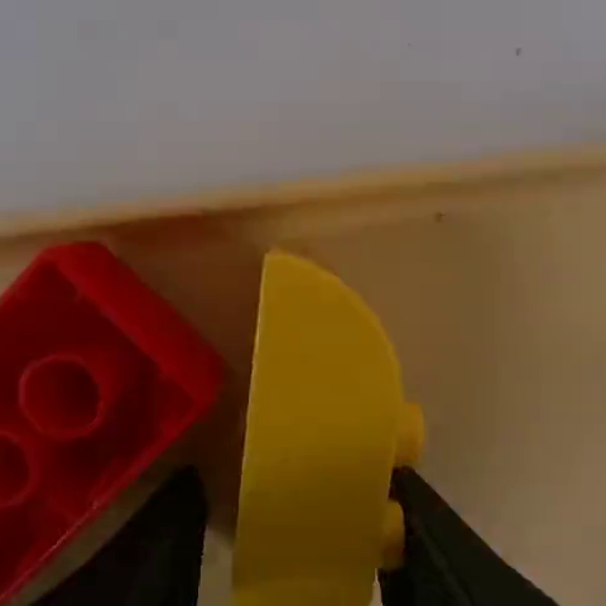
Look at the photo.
claw alignment to the red brick seen at (53, 417): Left: 3.6 centimeters, then up: 2.5 centimeters.
wrist frame vert delta from the tool axis to the curved yellow block seen at (316, 443): Up: 2.5 centimeters.
lateral move to align with the curved yellow block seen at (316, 443): Right: 0.3 centimeters.
